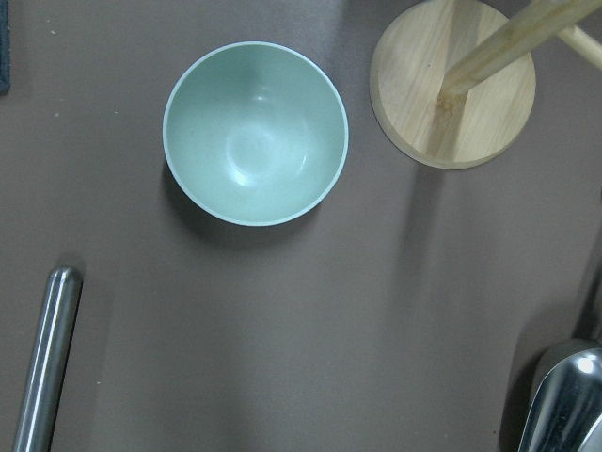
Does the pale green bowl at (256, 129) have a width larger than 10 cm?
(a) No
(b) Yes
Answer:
b
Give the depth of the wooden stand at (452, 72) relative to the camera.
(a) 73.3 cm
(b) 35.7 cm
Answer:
b
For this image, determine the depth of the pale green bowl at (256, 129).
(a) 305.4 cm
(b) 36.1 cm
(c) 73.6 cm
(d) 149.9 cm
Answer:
b
